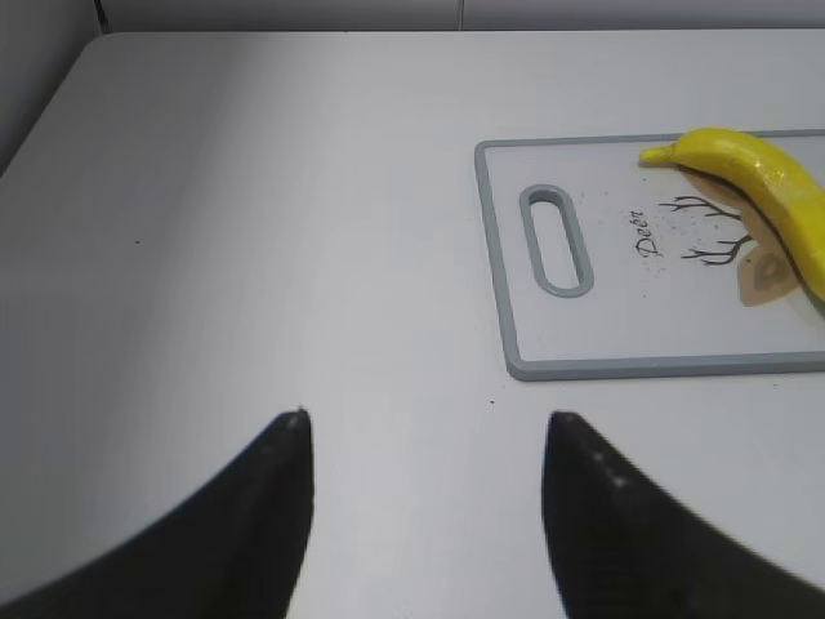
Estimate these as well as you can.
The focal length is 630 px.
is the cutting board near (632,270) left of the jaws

nope

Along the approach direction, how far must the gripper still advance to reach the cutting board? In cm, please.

Something like 31.7 cm.

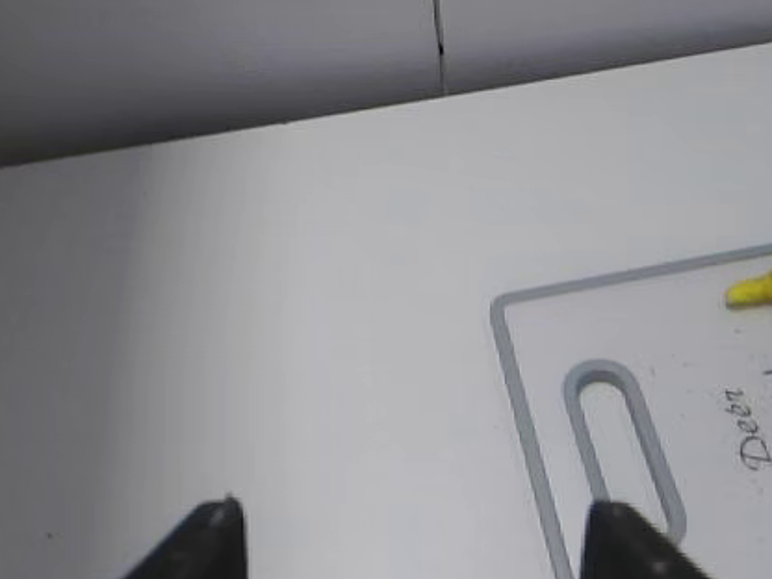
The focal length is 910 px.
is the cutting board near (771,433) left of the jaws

nope

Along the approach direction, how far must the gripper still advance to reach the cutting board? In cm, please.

Something like 31.4 cm.

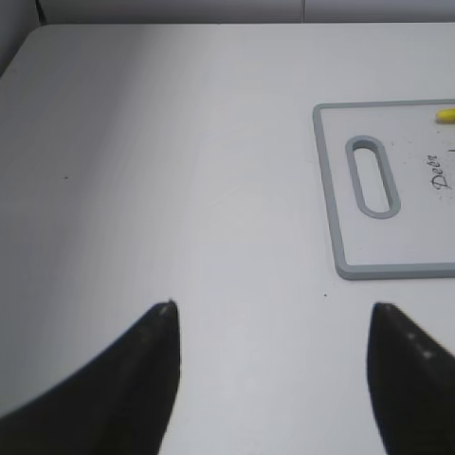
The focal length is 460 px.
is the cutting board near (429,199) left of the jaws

nope

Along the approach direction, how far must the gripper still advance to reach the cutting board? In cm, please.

Something like 31.6 cm.

